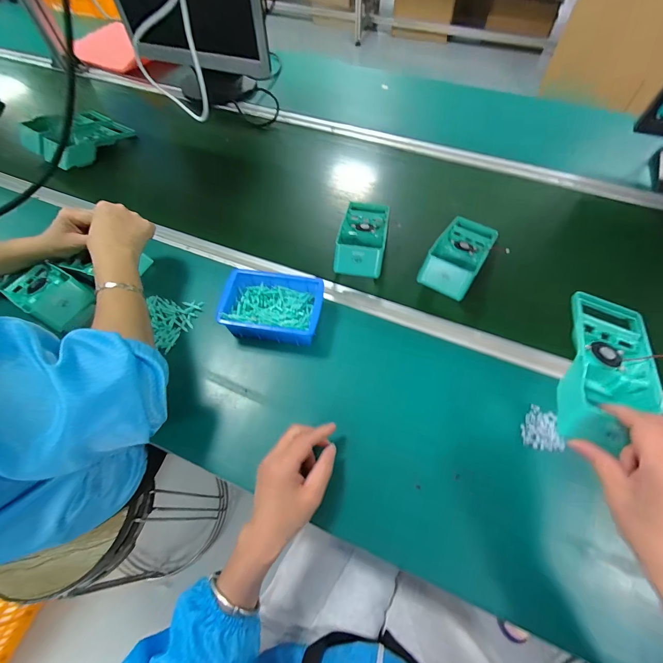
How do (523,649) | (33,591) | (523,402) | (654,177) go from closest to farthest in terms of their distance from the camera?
(523,402), (33,591), (654,177), (523,649)

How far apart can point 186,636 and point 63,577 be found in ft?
1.358

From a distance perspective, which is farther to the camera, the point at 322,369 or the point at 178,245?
the point at 178,245

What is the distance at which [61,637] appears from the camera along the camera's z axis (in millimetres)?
876

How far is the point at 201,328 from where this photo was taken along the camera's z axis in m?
0.526

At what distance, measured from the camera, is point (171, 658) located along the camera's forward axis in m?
0.313

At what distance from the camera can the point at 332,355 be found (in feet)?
1.645

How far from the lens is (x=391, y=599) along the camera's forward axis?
1.599ft

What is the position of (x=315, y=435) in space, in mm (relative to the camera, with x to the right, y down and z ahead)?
(-19, 123, 390)

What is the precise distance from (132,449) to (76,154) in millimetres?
608

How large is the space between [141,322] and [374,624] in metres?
0.516

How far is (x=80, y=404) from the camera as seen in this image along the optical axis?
30.5 cm

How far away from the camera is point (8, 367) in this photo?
281 millimetres

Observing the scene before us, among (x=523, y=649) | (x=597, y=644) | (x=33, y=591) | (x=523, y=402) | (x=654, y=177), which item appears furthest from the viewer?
(x=523, y=649)

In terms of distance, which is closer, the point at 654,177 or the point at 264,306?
the point at 264,306

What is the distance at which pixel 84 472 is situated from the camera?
17.99 inches

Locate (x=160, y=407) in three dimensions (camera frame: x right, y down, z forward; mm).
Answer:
(-193, 86, 372)

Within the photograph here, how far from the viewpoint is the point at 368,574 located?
46.7 cm

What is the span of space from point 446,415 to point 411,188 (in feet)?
1.592

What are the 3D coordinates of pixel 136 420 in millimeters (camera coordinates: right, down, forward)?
(-204, 93, 344)

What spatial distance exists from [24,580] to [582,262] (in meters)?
1.220

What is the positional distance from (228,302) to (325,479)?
0.923ft

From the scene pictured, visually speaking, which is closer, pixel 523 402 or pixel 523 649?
pixel 523 402
